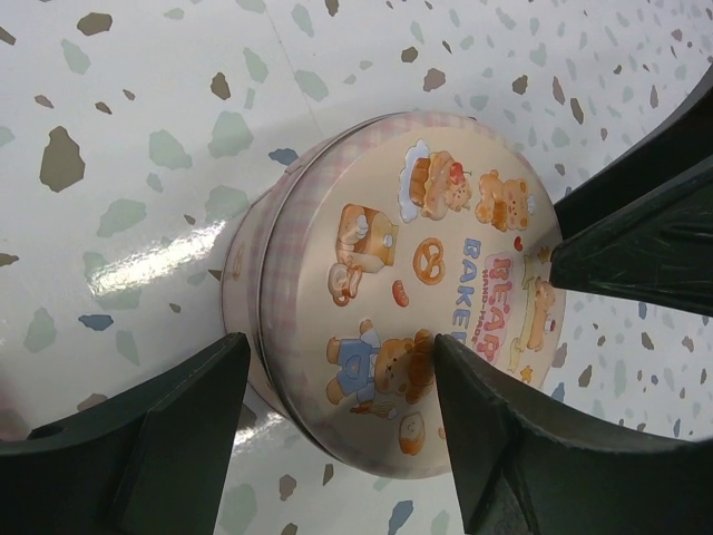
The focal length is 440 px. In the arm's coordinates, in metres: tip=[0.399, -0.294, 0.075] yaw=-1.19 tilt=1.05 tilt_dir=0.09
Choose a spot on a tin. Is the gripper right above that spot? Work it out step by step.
Tin: at (401, 258)
Spot straight below the gripper: (339, 342)
Error right in the image ≈ 0.014 m
Error up in the image ≈ 0.027 m
Image right, in the arm's axes = (cos(yaw), sin(yaw)) = (cos(-1.19), sin(-1.19)) = (0.372, -0.928)
Image up, in the arm's axes = (-sin(yaw), cos(yaw)) = (0.928, 0.372)
Move = error right × image right + error up × image up = 0.014 × (0.372, -0.928) + 0.027 × (0.928, 0.372) = (0.030, -0.003) m
Target = tip + move = (0.399, -0.294) + (0.030, -0.003) = (0.429, -0.297) m
Length of the move = √(0.030² + (-0.003)²) = 0.030 m
Lined up (within 0.02 m)? 0.030 ≥ 0.02, so no
